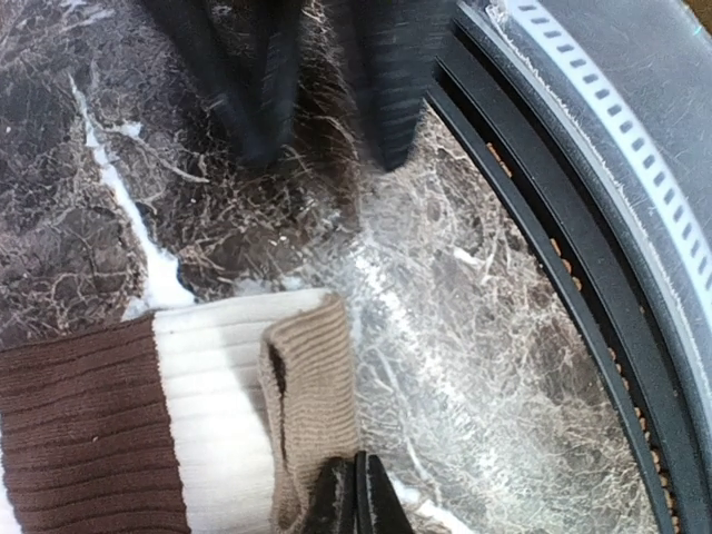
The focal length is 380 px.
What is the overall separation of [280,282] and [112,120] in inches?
3.37

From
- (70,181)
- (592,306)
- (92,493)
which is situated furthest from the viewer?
(592,306)

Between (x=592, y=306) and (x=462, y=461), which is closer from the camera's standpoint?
(x=462, y=461)

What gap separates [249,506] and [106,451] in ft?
0.143

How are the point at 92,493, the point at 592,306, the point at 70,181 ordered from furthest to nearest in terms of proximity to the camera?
1. the point at 592,306
2. the point at 70,181
3. the point at 92,493

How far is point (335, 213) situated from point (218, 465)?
81mm

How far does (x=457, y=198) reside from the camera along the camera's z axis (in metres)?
0.126

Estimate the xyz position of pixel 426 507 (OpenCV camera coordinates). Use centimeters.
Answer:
(2.4, 7.3, 9.9)

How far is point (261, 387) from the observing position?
91 millimetres

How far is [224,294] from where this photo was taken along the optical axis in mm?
105

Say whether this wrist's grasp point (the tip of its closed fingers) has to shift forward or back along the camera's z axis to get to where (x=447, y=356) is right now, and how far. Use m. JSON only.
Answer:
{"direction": "forward", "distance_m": 0.020}

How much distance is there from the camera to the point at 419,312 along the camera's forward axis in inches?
4.49

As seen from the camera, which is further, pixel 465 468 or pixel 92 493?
pixel 465 468

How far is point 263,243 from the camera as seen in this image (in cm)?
11.1

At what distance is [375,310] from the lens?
0.366 feet

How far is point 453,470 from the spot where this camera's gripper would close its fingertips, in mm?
33

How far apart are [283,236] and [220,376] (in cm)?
4.4

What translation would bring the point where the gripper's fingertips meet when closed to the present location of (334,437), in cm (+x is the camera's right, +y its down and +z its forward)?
(-0.6, -1.0, 0.1)

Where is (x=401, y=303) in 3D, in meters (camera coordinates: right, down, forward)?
(0.016, 0.010, 0.114)

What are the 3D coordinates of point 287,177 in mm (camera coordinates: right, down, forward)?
(-19, -29, 117)

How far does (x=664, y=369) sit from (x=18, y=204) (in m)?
0.270

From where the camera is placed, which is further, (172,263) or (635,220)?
(635,220)

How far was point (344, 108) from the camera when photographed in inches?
5.03

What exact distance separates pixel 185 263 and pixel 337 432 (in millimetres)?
64

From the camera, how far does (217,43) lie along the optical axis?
84 mm

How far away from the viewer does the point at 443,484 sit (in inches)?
4.01

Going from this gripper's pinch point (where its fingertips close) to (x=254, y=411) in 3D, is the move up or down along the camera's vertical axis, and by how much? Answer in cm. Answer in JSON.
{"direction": "up", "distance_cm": 1.7}
